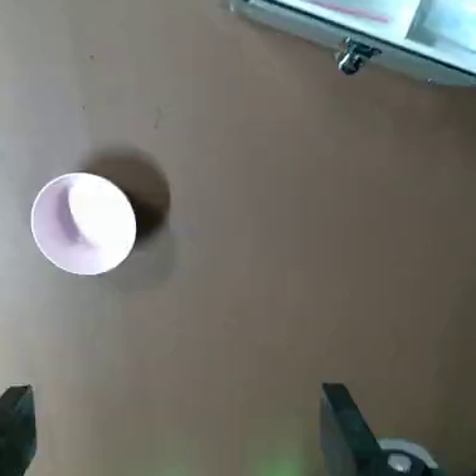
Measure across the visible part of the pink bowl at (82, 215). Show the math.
Physical span ≈ 11.8 cm
Edges: (83, 173), (83, 273)
Span in the image = 273 − 173 = 100 px
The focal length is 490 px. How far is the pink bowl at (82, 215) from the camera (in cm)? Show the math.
Distance = focal length × physical span / span in the image = 490 × 11.8 / 100 = 57.8 cm
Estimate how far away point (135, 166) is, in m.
0.576
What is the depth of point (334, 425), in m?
0.118
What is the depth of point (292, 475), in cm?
69.4
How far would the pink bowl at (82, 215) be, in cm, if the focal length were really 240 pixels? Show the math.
Distance = focal length × physical span / span in the image = 240 × 11.8 / 100 = 28.3 cm
